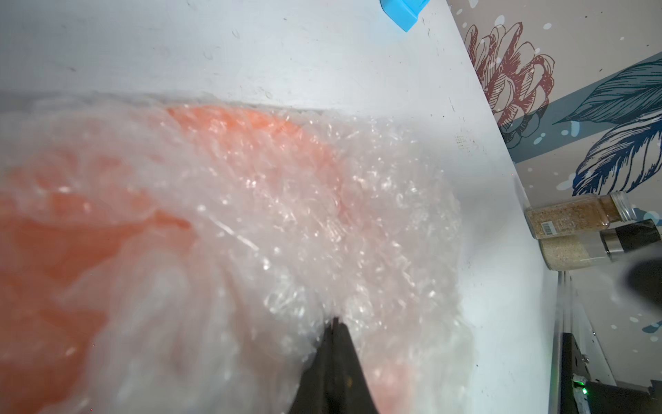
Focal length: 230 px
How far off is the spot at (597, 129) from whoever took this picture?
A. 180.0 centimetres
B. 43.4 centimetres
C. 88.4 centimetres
B
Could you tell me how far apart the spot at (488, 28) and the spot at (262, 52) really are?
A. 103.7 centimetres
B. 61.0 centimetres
B
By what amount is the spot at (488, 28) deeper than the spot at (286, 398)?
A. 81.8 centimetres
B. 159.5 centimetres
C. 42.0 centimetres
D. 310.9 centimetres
C
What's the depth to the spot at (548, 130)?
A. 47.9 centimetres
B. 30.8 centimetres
A
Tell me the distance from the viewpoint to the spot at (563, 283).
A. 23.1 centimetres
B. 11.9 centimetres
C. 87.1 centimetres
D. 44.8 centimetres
D
